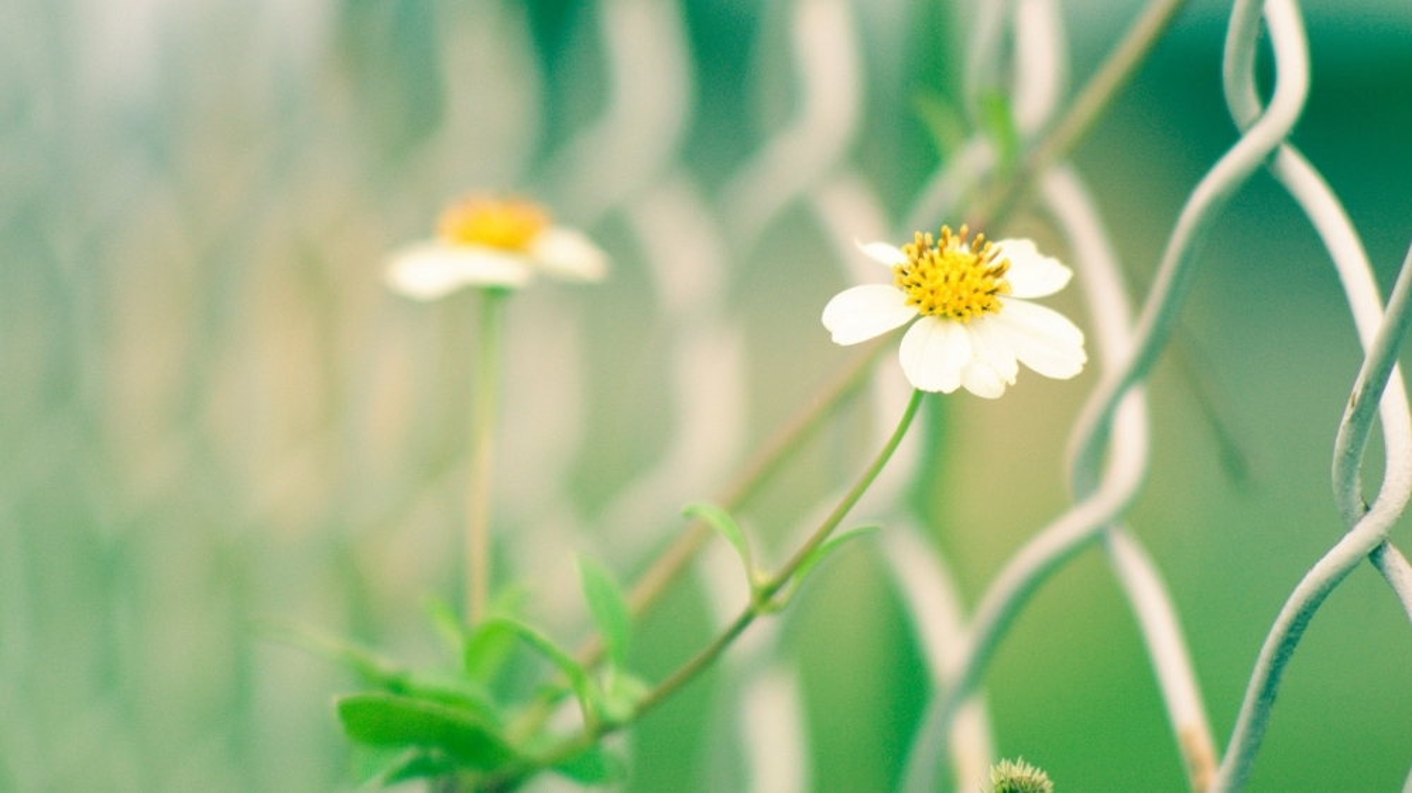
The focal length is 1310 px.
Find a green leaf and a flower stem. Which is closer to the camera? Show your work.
Green leaf: at (422, 728), depth ≈ 17.2 cm
Flower stem: at (747, 615), depth ≈ 15.0 cm
Depths: 15.0 < 17.2
Closer: flower stem
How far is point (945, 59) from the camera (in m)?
0.241
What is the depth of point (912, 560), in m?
0.212
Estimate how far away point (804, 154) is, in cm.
23.3
